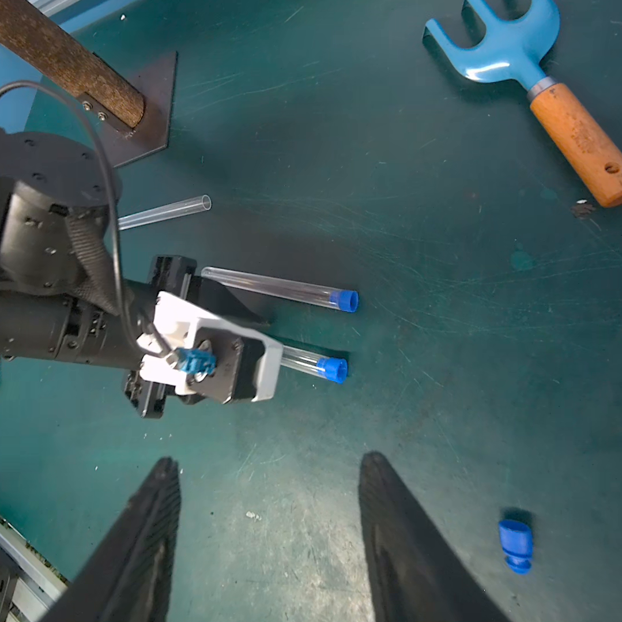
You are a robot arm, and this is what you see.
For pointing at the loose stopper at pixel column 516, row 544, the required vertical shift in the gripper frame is down.
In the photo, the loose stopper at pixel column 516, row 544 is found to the right of the gripper.
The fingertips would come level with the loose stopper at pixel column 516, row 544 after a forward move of 2.5 in.
